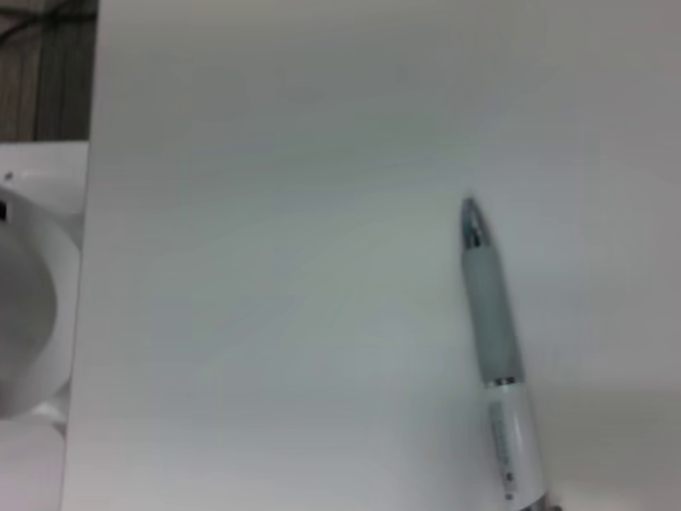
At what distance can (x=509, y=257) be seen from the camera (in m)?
0.232

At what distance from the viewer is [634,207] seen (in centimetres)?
22.8

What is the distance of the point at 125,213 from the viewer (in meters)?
0.258

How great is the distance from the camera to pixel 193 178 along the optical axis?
0.256 m

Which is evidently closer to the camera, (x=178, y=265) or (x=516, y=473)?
(x=516, y=473)

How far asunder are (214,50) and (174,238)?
65 millimetres

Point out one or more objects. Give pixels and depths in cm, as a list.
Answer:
- grey-and-white pen (502, 364): 22.0 cm

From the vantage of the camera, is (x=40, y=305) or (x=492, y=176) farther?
(x=40, y=305)

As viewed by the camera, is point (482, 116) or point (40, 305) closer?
point (482, 116)

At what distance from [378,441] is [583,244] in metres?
0.084

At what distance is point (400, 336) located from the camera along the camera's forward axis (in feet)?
0.766

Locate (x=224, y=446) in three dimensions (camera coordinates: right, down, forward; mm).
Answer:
(-35, 58, 236)

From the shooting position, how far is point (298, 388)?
23.6 centimetres

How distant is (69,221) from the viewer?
81.1 cm

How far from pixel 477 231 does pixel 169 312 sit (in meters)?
0.100

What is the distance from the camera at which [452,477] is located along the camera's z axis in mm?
222

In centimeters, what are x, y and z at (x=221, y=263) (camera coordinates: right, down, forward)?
(-3.8, 0.3, 24.9)

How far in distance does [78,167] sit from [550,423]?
0.749 metres
